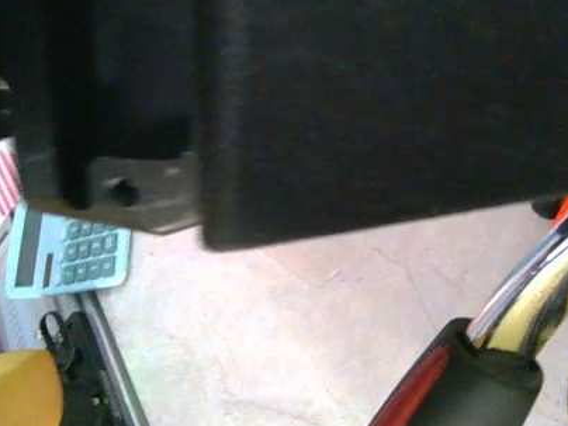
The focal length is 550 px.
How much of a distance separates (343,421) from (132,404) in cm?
19.8

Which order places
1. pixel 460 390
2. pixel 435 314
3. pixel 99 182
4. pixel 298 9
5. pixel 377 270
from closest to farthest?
pixel 298 9 → pixel 99 182 → pixel 460 390 → pixel 435 314 → pixel 377 270

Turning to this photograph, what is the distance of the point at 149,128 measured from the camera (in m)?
0.06

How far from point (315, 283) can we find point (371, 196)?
33.4 cm

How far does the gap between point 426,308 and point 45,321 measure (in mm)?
371

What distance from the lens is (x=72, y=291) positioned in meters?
0.53

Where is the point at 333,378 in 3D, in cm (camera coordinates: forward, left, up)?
(34.8, -3.1, -10.2)

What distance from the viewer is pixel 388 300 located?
336 millimetres

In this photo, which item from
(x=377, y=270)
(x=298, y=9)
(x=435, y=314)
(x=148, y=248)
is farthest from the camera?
(x=148, y=248)

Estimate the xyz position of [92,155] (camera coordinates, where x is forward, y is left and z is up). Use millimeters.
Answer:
(58, 20, 6)

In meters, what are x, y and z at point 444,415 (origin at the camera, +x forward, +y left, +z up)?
(0.086, -0.025, -0.031)

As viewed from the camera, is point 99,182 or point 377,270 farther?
point 377,270

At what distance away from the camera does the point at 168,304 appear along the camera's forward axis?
18.16 inches

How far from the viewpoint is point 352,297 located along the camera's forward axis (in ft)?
1.16

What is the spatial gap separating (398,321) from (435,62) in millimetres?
306

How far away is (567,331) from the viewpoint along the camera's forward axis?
0.885ft

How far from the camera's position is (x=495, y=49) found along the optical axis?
37 mm

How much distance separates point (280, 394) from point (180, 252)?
0.15 metres

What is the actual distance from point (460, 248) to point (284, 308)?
130 millimetres

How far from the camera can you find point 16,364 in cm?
8.7

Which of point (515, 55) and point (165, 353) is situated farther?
point (165, 353)

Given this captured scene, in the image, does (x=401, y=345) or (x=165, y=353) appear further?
(x=165, y=353)

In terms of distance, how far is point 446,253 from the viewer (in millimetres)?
319
